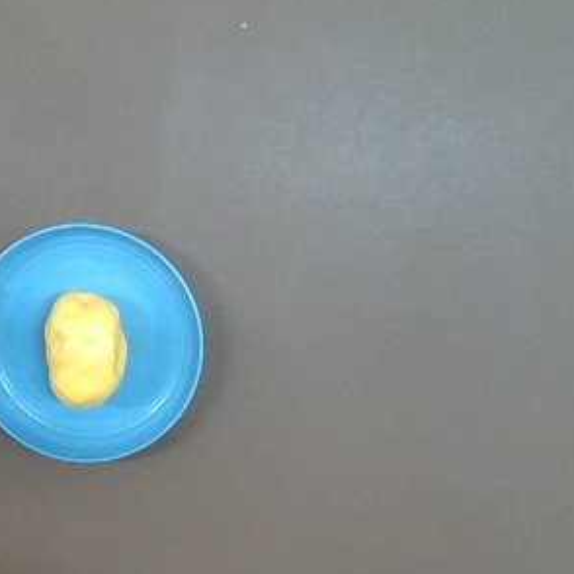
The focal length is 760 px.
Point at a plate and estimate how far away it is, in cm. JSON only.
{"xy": [110, 262], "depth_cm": 62.0}
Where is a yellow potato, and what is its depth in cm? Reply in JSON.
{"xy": [88, 350], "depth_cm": 58.7}
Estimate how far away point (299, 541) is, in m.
0.67
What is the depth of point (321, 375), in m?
0.64
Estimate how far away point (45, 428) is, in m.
0.64
